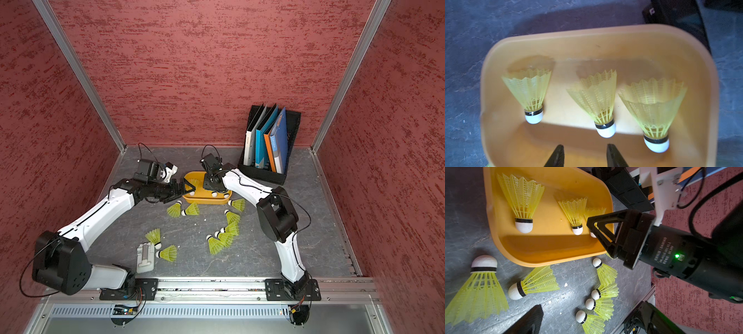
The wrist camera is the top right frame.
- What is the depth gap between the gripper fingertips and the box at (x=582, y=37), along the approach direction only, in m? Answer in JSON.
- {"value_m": 0.064}
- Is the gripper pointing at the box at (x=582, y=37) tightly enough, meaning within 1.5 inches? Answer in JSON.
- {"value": false}
